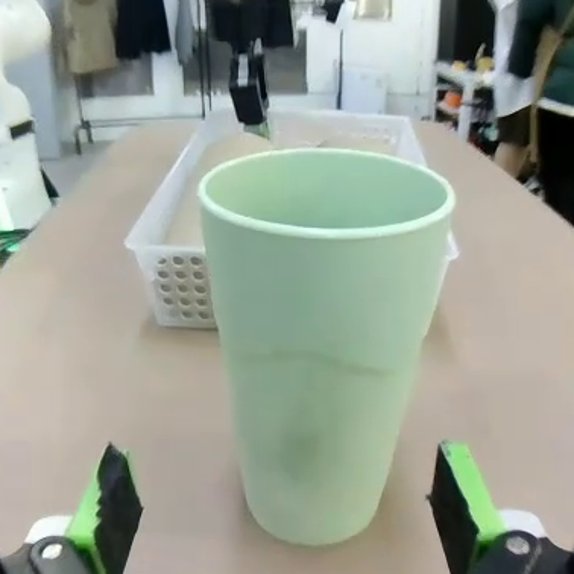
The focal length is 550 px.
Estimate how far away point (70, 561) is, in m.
0.09
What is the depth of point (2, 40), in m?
0.71
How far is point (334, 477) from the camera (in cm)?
20.1
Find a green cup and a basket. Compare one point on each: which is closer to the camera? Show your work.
Green cup: at (327, 239), depth: about 14.1 cm
Basket: at (175, 269), depth: about 35.0 cm
Depths: 14.1 < 35.0
Closer: green cup
